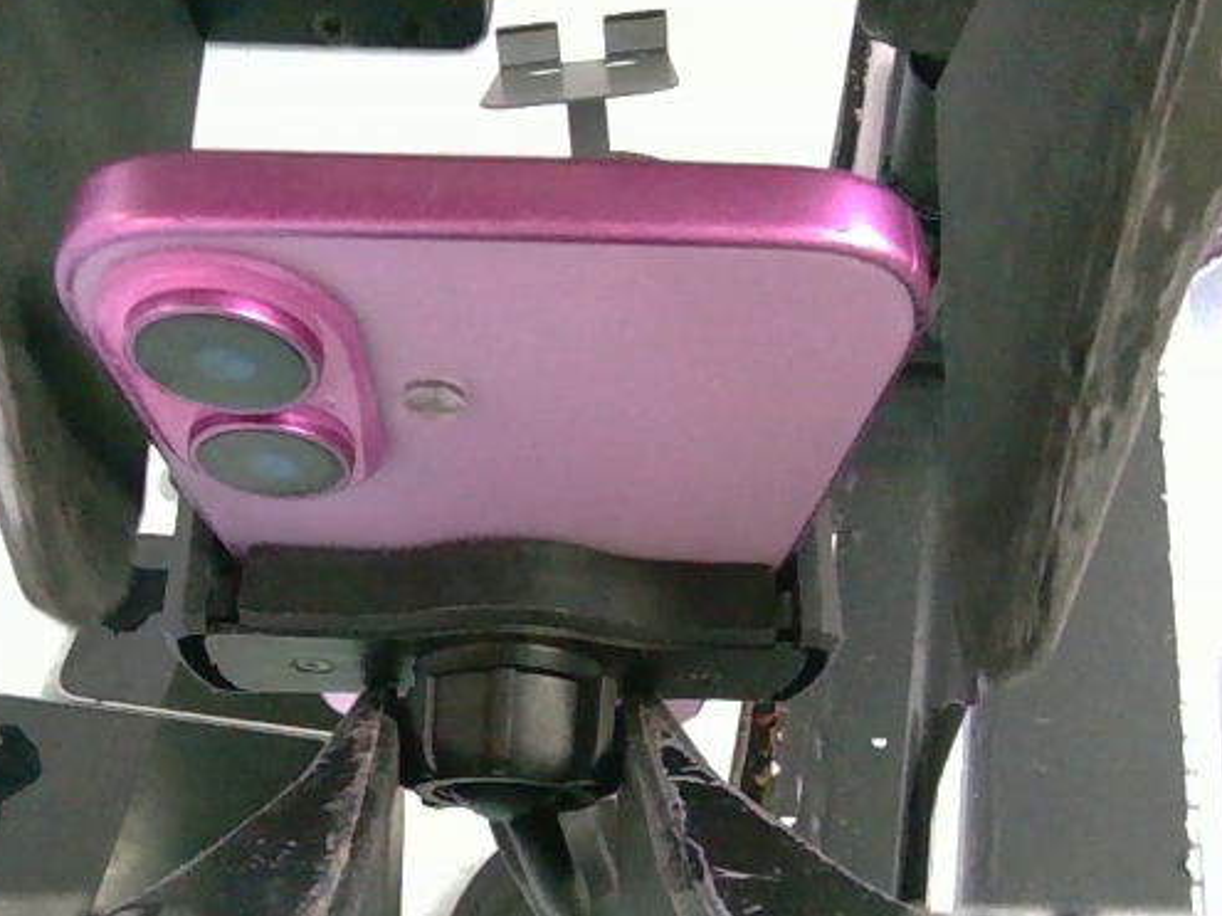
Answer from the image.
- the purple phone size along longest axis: 6.4 centimeters
